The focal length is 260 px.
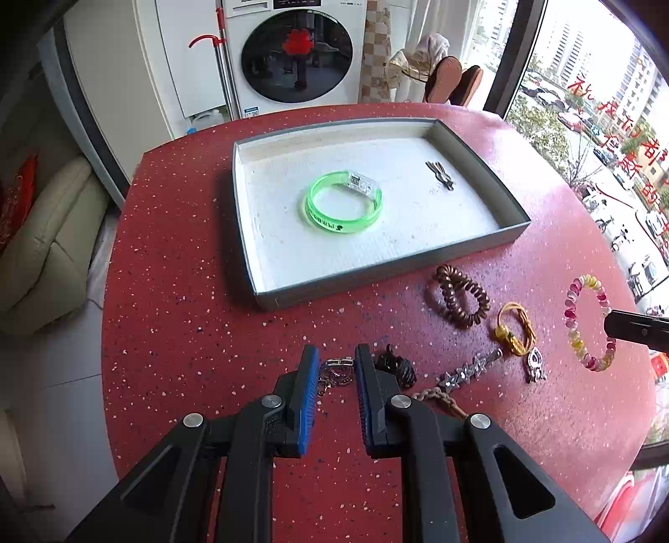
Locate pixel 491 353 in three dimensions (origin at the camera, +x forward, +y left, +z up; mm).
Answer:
(181, -127, -57)

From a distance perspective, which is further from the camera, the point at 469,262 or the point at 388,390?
the point at 469,262

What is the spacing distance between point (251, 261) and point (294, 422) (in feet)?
0.48

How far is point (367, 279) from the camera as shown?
202 mm

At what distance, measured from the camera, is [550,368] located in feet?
0.60

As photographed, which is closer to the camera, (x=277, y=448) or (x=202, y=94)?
(x=277, y=448)

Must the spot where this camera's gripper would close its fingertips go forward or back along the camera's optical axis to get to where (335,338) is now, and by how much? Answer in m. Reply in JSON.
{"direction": "forward", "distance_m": 0.063}

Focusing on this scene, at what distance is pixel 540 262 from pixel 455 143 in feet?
0.63

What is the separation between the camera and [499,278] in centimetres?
22.4

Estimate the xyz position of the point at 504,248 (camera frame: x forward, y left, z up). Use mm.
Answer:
(242, -185, 41)

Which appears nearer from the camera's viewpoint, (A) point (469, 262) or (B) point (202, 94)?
(A) point (469, 262)

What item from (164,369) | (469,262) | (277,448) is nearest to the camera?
(277,448)

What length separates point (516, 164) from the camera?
0.33 m

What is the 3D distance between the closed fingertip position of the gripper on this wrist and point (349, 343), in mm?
63

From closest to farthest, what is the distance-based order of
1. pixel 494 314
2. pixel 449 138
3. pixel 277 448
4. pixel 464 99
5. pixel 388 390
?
pixel 277 448 < pixel 388 390 < pixel 494 314 < pixel 449 138 < pixel 464 99

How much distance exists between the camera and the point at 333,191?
257mm

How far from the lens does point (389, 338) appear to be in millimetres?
195

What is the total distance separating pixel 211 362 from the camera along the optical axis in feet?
0.59

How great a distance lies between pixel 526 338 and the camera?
0.644 ft

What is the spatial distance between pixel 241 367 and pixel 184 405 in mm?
62

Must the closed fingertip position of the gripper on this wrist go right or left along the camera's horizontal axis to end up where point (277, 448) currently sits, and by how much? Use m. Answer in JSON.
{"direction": "left", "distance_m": 0.017}

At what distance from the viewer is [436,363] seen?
187 mm

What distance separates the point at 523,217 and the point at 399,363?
219mm

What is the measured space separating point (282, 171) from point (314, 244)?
0.12 m

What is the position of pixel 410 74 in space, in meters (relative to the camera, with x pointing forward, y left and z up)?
(0.748, -0.293, 0.845)

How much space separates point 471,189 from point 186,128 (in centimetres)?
119.9

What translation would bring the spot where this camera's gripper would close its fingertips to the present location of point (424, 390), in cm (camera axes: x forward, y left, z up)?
(4.4, -6.5, -4.4)
